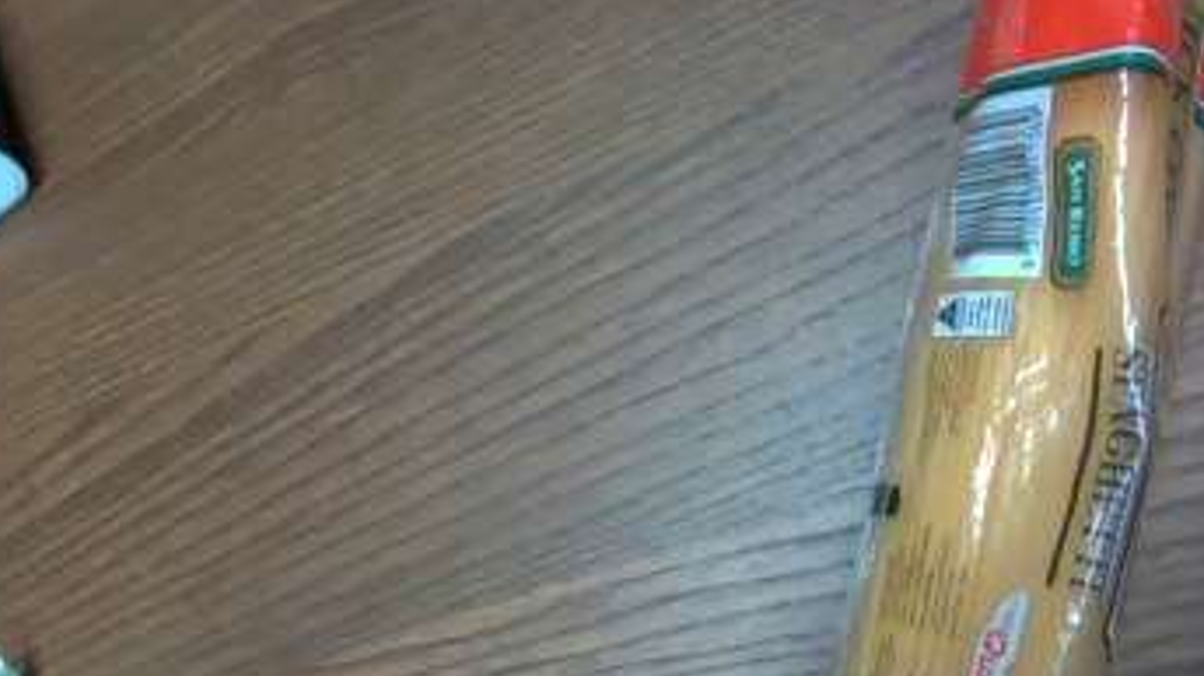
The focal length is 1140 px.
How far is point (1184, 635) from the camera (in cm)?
29.3
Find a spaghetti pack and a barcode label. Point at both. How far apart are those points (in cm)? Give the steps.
Spaghetti pack: pixel (1034, 481), depth ≈ 25.8 cm
Barcode label: pixel (988, 215), depth ≈ 27.2 cm
Difference in the image plane ≈ 6.4 cm
Depth difference = 27.2 − 25.8 = 1.4 cm
Total distance = √(difference in the image plane² + depth difference²) = √(6.4² + 1.4²) = 6.6 cm
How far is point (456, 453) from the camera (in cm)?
38.0
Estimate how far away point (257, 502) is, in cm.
40.9
